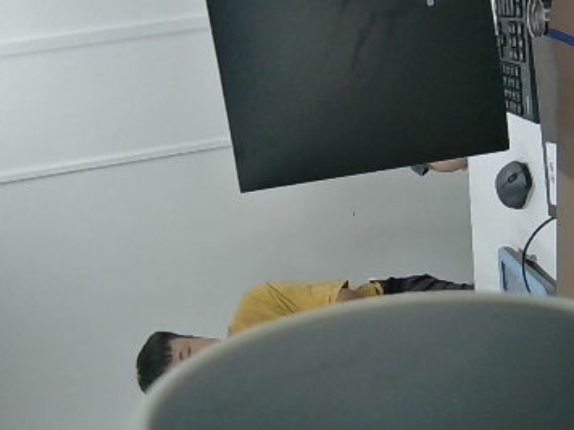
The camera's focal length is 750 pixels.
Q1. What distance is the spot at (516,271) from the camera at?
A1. 123.0 cm

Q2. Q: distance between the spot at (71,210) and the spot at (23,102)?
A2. 40.7 cm

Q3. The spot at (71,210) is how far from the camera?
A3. 278.7 cm

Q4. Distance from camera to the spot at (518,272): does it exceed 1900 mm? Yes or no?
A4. no

